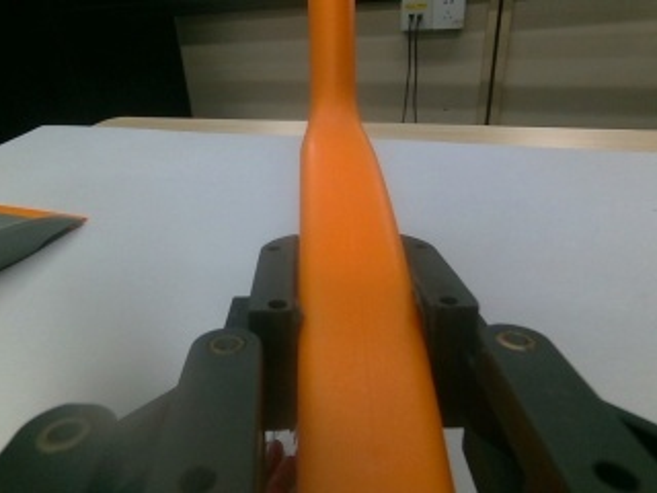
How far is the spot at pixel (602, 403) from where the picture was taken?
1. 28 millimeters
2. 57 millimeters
2. 57 millimeters

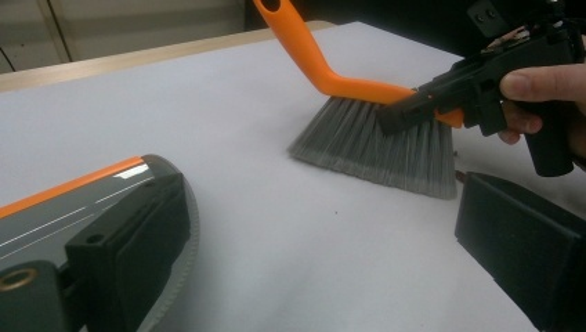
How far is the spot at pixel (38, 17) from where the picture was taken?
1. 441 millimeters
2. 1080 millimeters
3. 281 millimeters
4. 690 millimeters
2. 1080 millimeters

